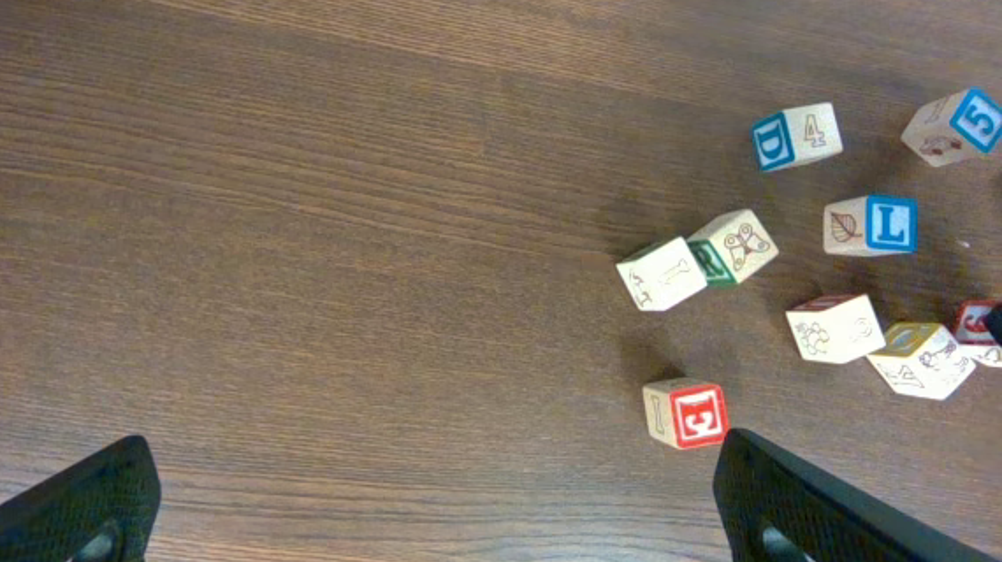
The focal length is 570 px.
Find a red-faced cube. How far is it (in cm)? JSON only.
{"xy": [688, 417], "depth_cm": 29.7}
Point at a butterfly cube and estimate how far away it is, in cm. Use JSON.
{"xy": [797, 137], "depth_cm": 31.6}
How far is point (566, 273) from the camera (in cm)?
32.8
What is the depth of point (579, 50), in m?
0.340
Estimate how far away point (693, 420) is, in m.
0.297
